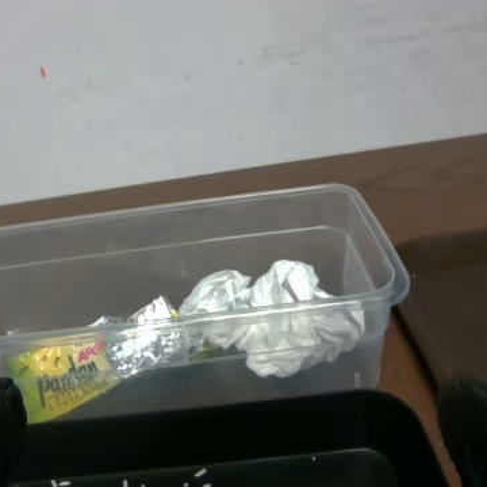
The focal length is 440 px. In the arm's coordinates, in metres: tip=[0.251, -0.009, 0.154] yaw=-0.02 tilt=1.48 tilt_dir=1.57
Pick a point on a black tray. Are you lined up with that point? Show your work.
Black tray: at (342, 438)
Where the gripper would land if lowered vertically: below the picture
Gap right in the picture ≈ 0.048 m
Gap up in the picture ≈ 0.090 m
Picture right, in the arm's axes = (cos(yaw), sin(yaw)) = (cos(-0.02), sin(-0.02)) = (1.000, -0.020)
Picture up, in the arm's axes = (-sin(yaw), cos(yaw)) = (0.020, 1.000)
Move = gap right · picture right + gap up · picture up = 0.048 · (1.000, -0.020) + 0.090 · (0.020, 1.000) = (0.050, 0.089) m
Target = tip + move = (0.251, -0.009) + (0.050, 0.089) = (0.301, 0.080) m
Length of the move = √(0.050² + 0.089²) = 0.102 m
Lined up (within 0.02 m)? 0.102 ≥ 0.02, so no
